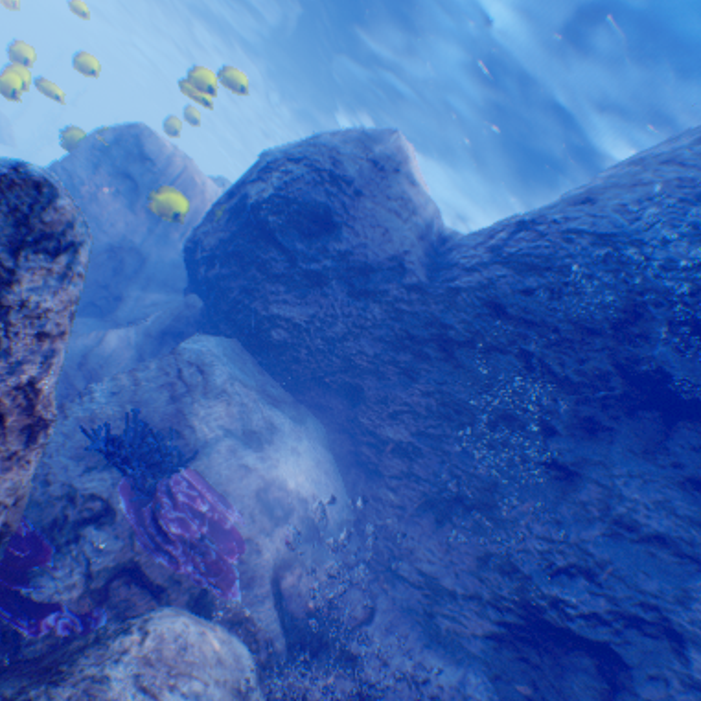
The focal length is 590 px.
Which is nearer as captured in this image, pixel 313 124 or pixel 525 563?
pixel 525 563

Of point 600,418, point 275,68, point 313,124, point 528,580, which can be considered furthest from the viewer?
point 313,124

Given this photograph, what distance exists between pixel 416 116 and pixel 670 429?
48.5ft

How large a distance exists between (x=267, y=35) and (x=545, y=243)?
19988 millimetres

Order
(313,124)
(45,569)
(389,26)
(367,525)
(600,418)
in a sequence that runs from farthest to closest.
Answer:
(313,124)
(389,26)
(367,525)
(600,418)
(45,569)

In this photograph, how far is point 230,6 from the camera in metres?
23.5

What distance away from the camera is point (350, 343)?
7.48 metres

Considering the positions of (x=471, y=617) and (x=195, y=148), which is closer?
(x=471, y=617)

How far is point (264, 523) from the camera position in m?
6.40

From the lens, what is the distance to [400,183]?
26.5 feet

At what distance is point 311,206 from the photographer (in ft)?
26.2

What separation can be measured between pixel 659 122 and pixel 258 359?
28.4 feet

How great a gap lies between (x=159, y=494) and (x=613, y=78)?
35.2 feet

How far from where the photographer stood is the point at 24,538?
4735 millimetres

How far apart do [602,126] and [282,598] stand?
11.2m

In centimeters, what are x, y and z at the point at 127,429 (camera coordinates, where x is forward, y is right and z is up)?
(605, -235, -84)

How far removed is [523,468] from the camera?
667cm

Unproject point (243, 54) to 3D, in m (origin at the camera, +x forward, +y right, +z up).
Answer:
(27.29, -4.90, 13.34)

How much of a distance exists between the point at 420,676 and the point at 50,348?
4657mm

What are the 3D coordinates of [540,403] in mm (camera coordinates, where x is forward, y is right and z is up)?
(6748, 2132, -623)

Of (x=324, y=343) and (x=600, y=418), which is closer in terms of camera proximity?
(x=600, y=418)

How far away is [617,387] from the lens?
6.66m

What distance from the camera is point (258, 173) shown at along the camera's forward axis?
27.9 ft
